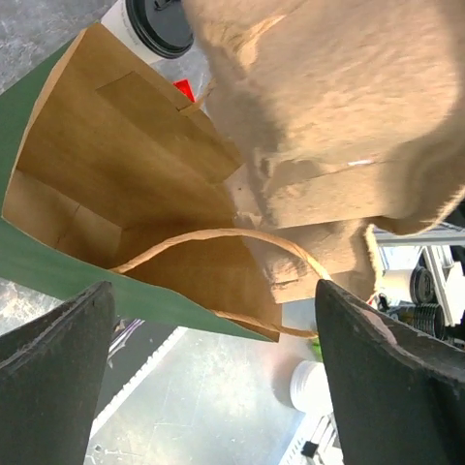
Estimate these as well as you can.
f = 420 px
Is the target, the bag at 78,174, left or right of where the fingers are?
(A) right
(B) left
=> B
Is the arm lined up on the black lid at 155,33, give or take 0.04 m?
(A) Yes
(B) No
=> B
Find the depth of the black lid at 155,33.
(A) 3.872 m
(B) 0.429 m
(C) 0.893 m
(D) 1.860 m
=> B
